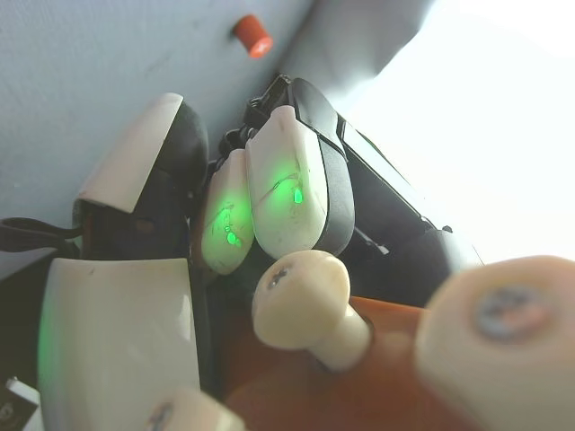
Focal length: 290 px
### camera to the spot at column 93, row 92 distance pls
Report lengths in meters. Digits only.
0.270

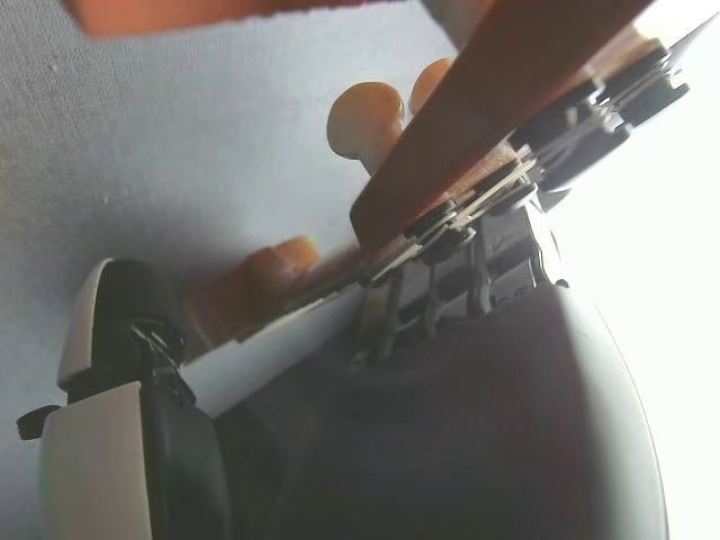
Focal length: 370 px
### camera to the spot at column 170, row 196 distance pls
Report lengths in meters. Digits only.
0.187

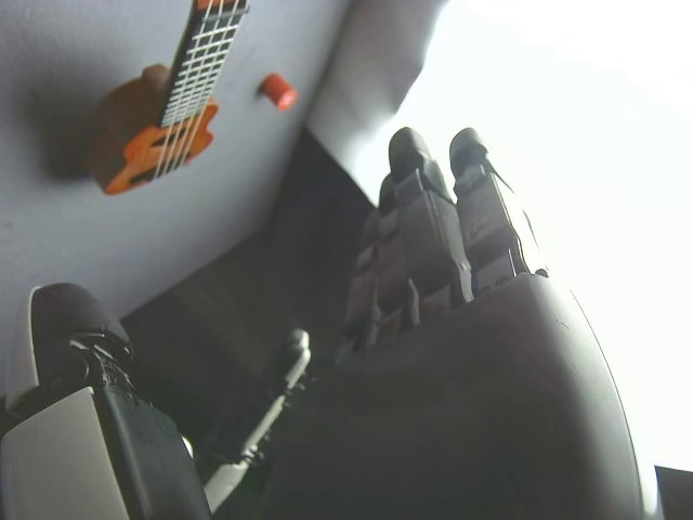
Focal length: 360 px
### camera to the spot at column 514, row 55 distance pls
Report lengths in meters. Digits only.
0.397

